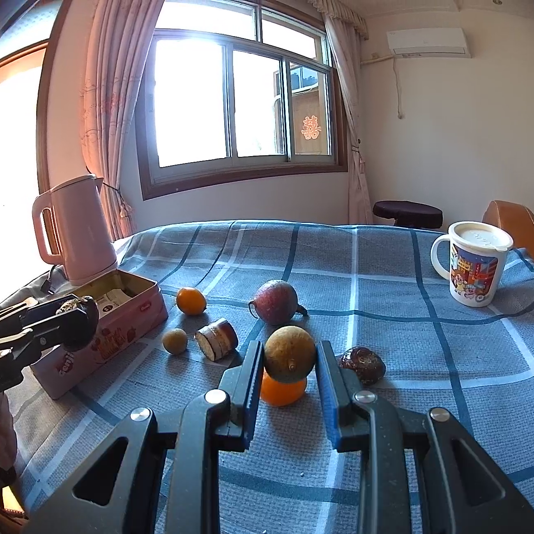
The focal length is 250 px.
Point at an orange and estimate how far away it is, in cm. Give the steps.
Location: (192, 301)
Edge pixels: (191, 287), (191, 315)
Span in the image = 315 - 287 = 28 px
True span: about 3.5 cm
Distance = focal length * true span / span in the image = 250 * 3.5 / 28 = 31.2 cm
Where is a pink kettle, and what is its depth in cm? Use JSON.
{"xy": [73, 234], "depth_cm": 39.2}
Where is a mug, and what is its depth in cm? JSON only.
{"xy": [479, 247], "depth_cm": 24.0}
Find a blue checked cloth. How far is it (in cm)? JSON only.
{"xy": [493, 360], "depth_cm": 19.1}
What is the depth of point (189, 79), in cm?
107.1
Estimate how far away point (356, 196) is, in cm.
229.4
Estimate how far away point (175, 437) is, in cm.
6.4
